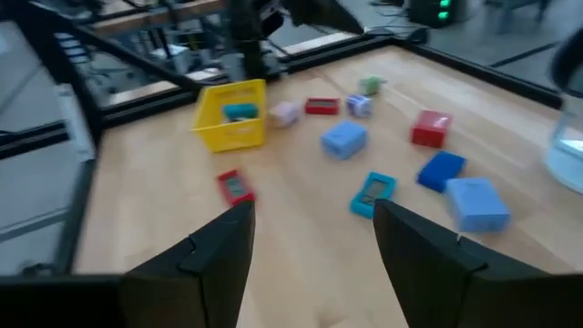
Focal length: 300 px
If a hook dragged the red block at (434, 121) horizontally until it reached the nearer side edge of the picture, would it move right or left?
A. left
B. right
B
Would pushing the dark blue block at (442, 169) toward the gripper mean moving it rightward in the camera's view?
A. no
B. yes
A
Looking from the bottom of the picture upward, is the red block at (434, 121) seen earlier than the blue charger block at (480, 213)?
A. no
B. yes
A
